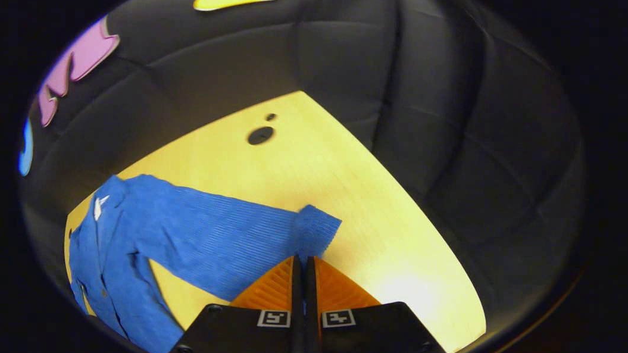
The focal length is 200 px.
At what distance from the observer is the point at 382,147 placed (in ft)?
2.171

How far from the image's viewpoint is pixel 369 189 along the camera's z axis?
23.2 centimetres

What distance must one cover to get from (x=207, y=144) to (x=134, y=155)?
24.2 cm

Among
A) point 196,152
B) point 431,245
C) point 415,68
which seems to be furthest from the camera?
point 415,68

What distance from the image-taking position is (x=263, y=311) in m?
0.060

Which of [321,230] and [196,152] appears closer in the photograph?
[321,230]

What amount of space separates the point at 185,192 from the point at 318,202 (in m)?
0.208

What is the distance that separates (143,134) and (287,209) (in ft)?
1.331

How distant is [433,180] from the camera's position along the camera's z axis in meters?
0.605

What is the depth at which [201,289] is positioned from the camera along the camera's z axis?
0.498ft

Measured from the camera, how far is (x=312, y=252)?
161 millimetres

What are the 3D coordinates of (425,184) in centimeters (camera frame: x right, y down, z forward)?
(43.2, 3.4, 64.2)

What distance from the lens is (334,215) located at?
213mm

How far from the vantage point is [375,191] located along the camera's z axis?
22.9 centimetres

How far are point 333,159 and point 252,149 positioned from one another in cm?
13.9

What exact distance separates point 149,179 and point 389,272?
1.411 ft

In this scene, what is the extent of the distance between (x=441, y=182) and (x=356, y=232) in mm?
560

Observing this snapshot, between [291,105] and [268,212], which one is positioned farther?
[291,105]

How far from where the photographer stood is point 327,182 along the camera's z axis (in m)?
0.246

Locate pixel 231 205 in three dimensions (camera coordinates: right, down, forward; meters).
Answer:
(-0.108, 0.044, 0.232)

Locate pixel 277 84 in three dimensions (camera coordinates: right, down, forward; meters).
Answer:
(-0.081, -0.247, 0.398)

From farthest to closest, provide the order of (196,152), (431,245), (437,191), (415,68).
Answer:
(437,191), (415,68), (196,152), (431,245)

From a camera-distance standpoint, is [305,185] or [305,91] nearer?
[305,185]
